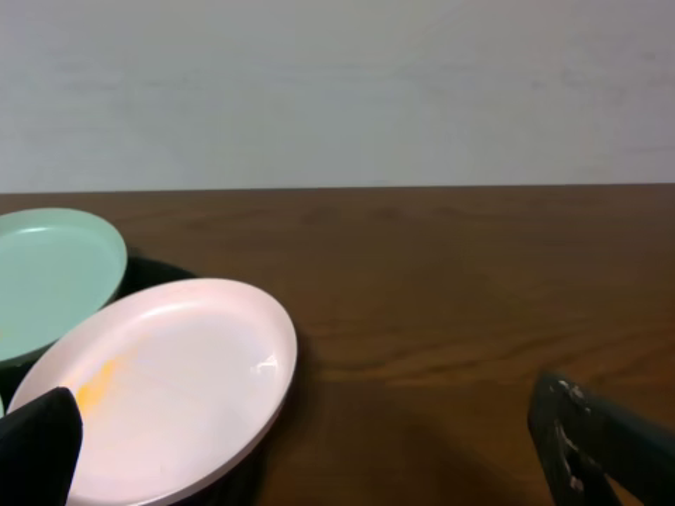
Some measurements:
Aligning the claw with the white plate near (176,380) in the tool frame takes 7.8 cm left and 13.5 cm down.
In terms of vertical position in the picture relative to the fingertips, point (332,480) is further down.
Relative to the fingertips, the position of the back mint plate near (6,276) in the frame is higher.
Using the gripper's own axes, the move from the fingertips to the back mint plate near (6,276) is 25.7 cm left, 11.7 cm down and 28.5 cm forward.
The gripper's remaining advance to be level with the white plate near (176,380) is 17.0 cm.
